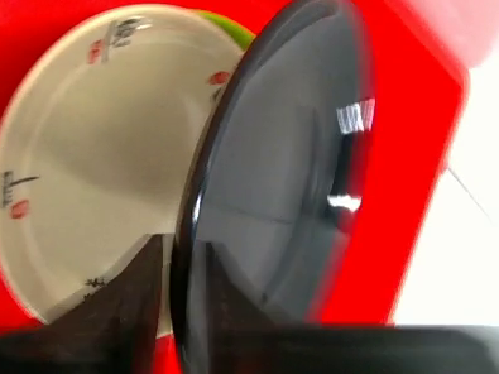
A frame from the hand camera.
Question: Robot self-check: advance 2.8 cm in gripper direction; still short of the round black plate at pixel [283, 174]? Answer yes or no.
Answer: Yes

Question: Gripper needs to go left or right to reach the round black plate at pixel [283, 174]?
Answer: Right

